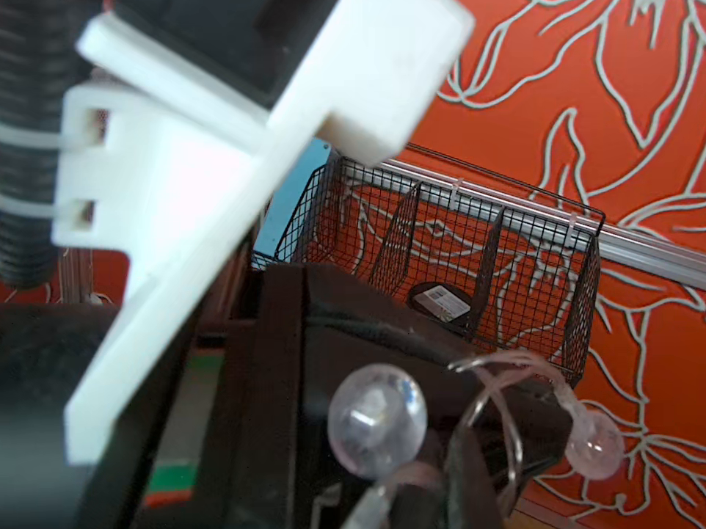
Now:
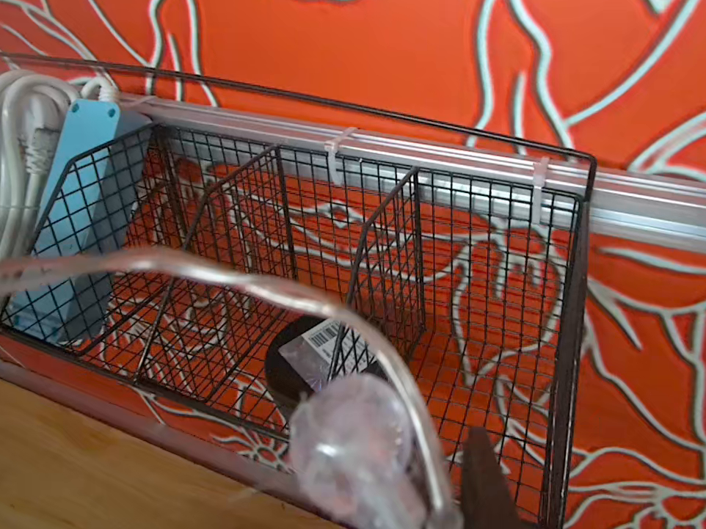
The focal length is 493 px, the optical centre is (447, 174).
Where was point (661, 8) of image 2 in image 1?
[643, 146]
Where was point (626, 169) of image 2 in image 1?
[616, 224]
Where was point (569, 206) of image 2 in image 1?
[586, 239]
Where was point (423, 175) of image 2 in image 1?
[507, 211]
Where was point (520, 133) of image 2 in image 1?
[561, 195]
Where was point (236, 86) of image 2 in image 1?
hidden
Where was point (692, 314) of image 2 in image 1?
[642, 312]
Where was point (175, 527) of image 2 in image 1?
hidden
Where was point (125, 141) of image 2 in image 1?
[330, 164]
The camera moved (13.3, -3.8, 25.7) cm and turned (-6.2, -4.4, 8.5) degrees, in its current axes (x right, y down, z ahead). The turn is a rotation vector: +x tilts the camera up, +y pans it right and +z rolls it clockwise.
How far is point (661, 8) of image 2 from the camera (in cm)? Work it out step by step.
In image 1: (643, 146)
Lens distortion: small, but non-square pixels can throw off triangulation
Depth ~ 27.8 cm
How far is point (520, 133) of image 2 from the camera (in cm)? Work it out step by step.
In image 1: (561, 195)
Lens distortion: small
Corrected for the turn = (561, 195) rotated by (6.2, 4.4, -8.5) degrees = (600, 121)
Shift in x = 600 - 520 = 80 px
Pixels from centre = 600 - 447 = 153 px
Depth = (focal length * move right - pixels from centre * move ahead) / shift = (493 * 13.3 - 153 * 25.7) / 80 = (6556.9 - 3932.1) / 80 = 2624.8 / 80 = 32.8 cm
